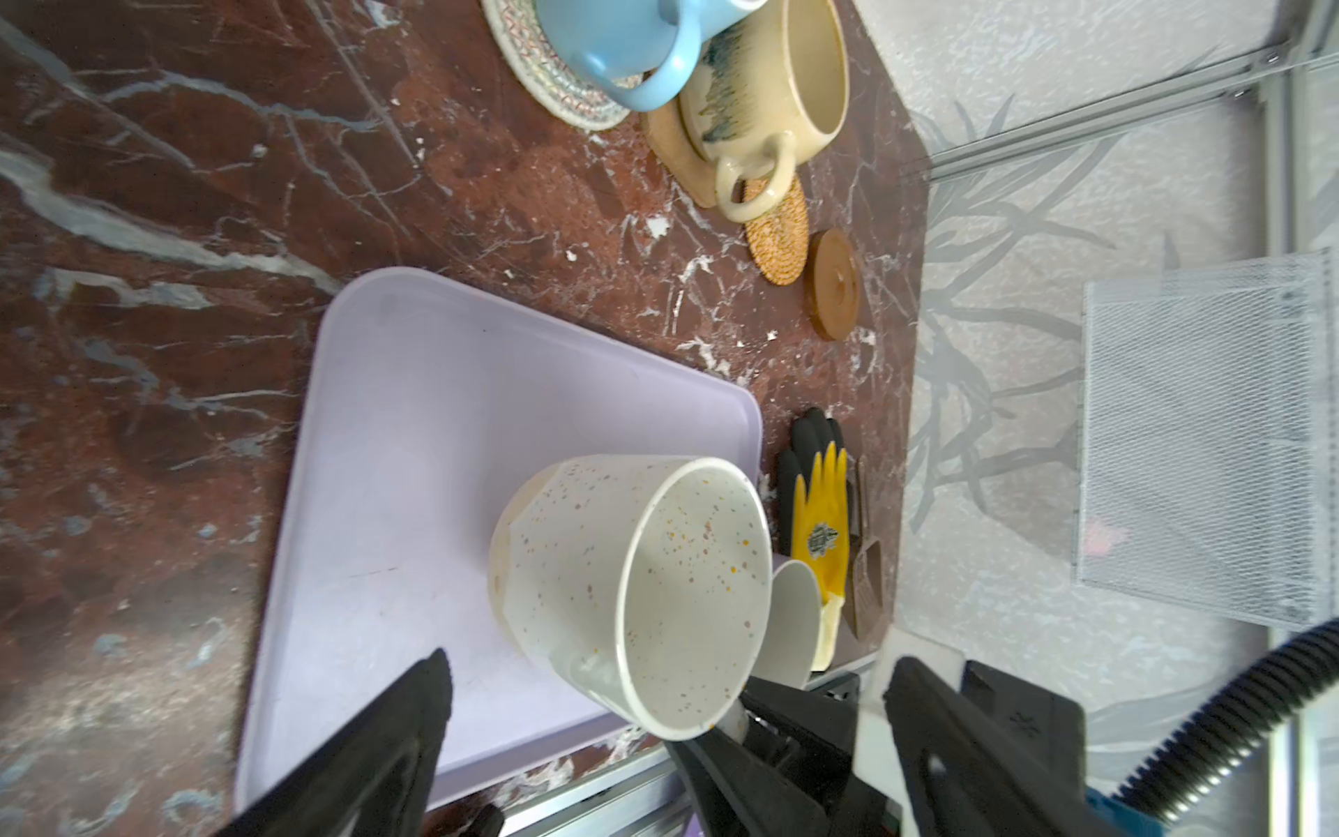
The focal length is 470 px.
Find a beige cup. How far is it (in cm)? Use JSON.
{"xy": [764, 97], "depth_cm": 27.1}
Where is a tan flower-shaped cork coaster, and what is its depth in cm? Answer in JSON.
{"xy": [778, 234], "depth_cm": 42.6}
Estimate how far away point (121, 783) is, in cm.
15.4
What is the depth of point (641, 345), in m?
0.317
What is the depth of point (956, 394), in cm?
75.1
